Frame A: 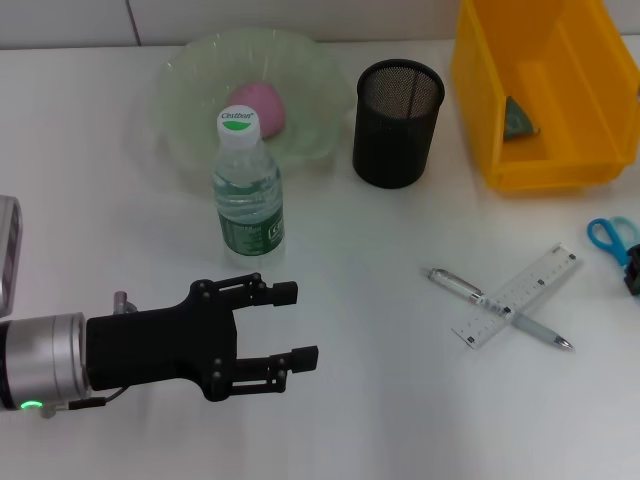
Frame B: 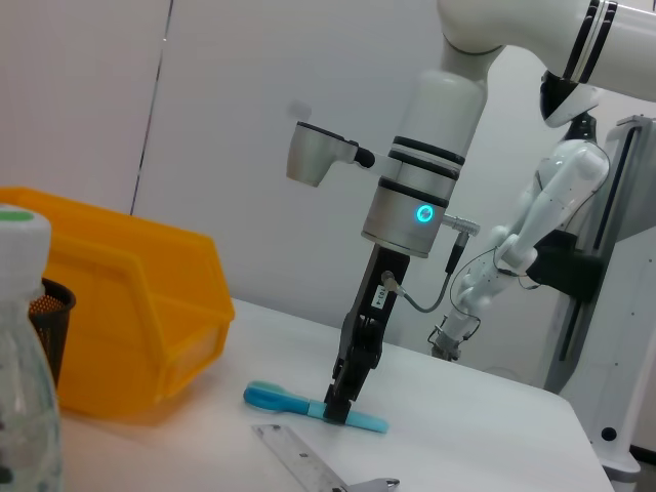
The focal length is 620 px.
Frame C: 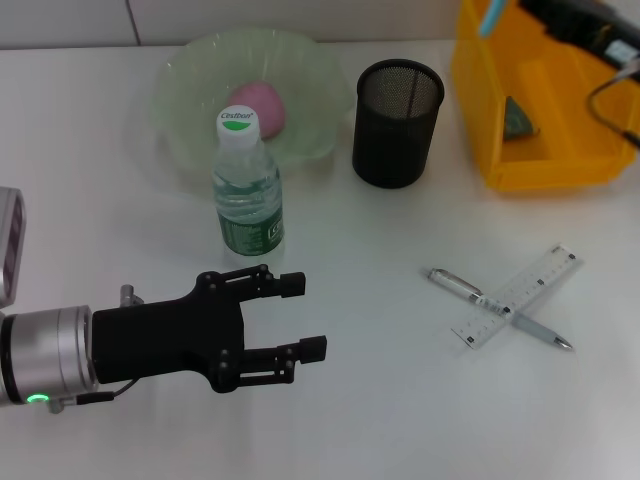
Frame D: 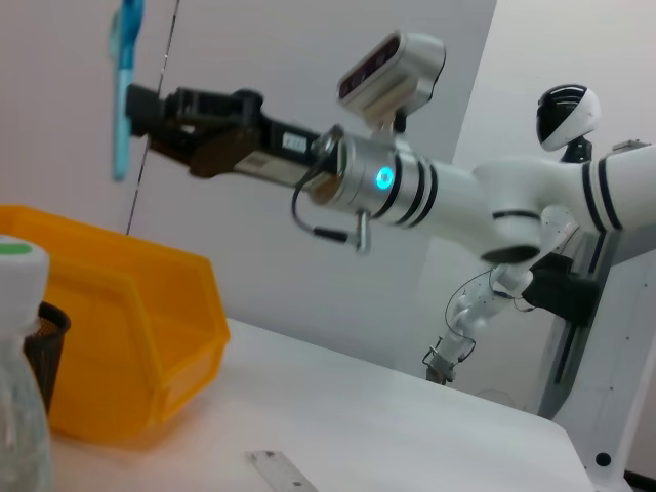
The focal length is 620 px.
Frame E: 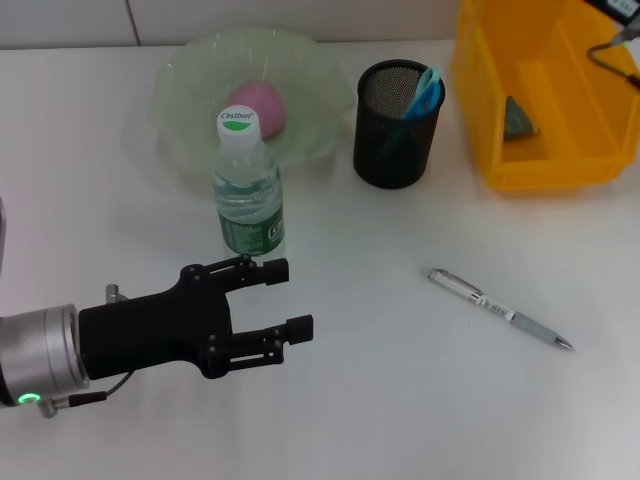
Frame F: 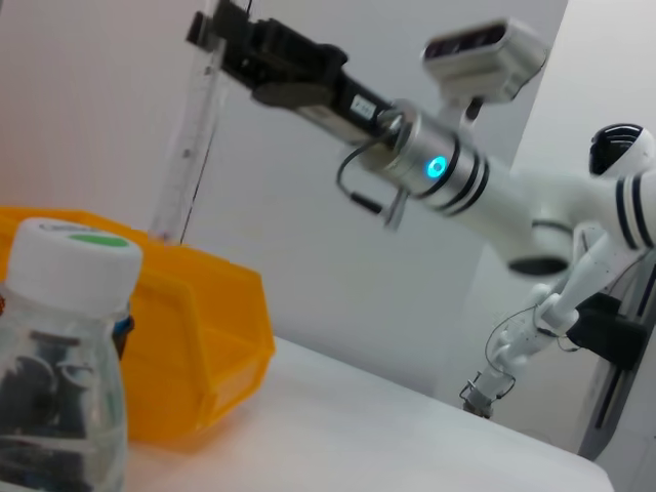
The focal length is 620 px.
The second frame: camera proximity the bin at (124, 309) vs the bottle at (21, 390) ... bottle
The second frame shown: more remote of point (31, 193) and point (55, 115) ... point (55, 115)
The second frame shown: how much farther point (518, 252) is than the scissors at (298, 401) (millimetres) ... 1321
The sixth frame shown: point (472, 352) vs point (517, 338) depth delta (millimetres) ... 510
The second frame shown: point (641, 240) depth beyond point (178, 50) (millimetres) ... 993
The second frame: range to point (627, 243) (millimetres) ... 1815
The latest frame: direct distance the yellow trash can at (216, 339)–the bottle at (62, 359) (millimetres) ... 390
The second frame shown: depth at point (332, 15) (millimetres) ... 777
